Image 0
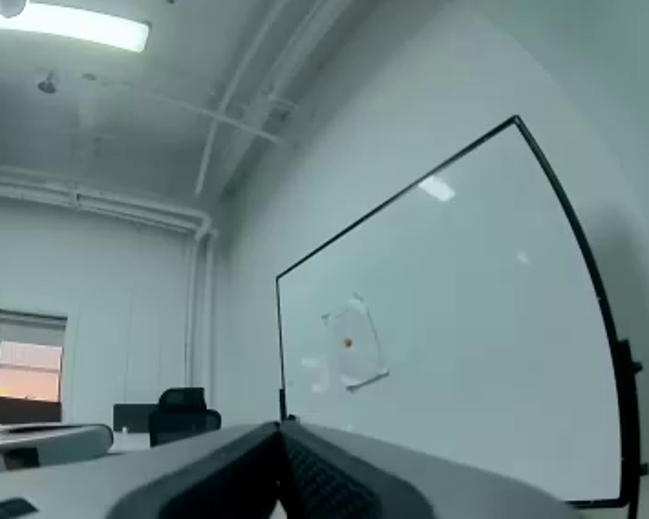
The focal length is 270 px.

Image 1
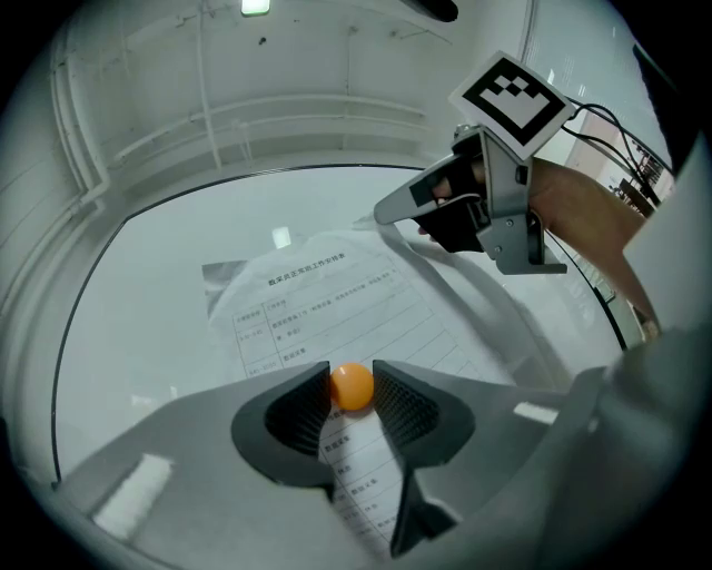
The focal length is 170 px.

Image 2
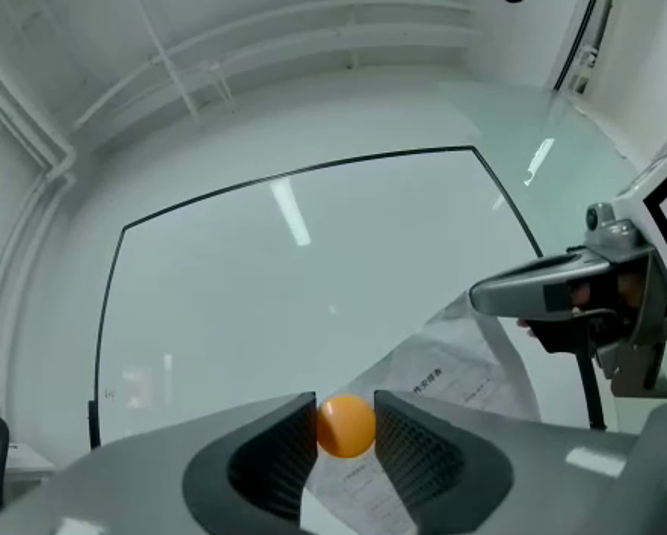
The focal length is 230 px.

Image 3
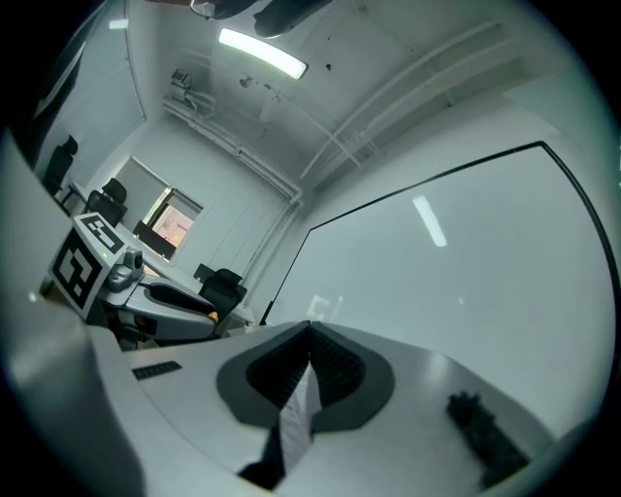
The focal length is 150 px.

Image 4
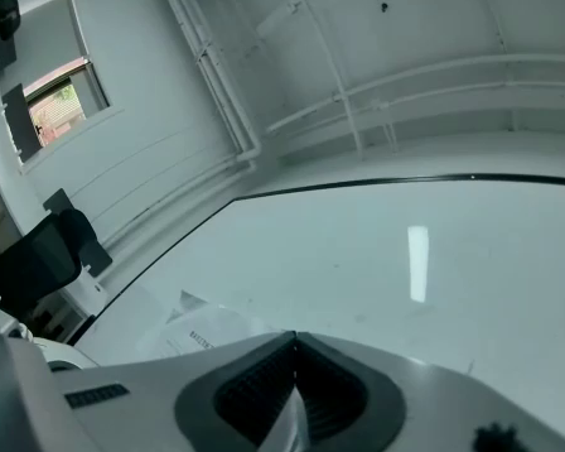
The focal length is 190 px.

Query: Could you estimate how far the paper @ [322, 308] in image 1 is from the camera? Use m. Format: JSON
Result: {"estimate_m": 0.14}
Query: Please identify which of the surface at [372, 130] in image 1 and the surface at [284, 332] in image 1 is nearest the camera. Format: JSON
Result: {"estimate": "surface at [284, 332] in image 1"}
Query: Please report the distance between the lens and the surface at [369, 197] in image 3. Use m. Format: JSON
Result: {"estimate_m": 1.33}
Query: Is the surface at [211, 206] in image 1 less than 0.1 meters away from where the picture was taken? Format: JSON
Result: {"estimate": false}
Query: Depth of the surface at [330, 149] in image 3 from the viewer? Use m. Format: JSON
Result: {"estimate_m": 2.35}
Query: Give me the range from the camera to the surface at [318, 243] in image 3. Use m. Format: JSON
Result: {"estimate_m": 0.82}
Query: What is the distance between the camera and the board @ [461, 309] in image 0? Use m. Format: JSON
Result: {"estimate_m": 0.67}
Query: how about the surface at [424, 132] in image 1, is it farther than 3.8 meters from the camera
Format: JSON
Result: {"estimate": false}
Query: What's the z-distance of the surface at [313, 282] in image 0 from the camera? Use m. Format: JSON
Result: {"estimate_m": 1.17}
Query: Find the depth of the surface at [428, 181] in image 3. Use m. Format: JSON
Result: {"estimate_m": 0.38}
